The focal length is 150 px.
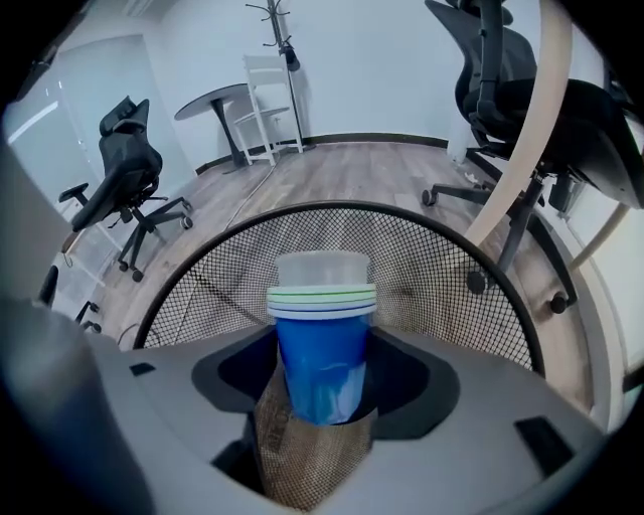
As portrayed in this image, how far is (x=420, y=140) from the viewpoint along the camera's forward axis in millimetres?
1176

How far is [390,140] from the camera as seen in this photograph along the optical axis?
4.162 feet

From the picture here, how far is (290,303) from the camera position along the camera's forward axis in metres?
0.069

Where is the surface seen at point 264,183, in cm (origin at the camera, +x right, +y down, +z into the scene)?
(-37.2, -46.4, 89.6)

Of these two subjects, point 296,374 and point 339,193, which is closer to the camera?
point 296,374

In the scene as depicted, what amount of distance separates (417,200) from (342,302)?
702 millimetres

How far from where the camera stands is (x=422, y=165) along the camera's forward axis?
83.3 centimetres

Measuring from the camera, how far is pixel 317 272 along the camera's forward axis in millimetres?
72

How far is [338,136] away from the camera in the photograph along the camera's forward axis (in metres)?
1.357

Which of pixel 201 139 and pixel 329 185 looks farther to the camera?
pixel 201 139

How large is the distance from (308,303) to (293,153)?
5.336ft

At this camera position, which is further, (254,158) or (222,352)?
(254,158)

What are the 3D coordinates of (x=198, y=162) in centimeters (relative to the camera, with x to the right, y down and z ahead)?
(-193.6, -146.3, 177.7)

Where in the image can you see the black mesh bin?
(443,278)

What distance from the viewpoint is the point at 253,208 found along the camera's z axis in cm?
70.3

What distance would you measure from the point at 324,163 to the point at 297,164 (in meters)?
0.219

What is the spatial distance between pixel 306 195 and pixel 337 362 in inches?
28.69

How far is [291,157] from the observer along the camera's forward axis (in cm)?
122.0
